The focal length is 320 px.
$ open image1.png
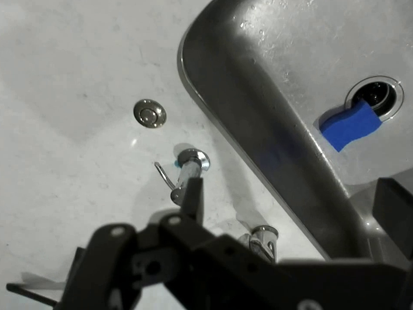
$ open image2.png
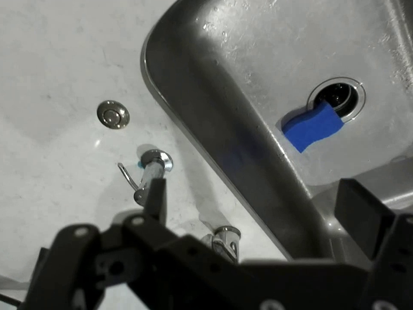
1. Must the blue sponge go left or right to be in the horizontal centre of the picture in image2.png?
Left
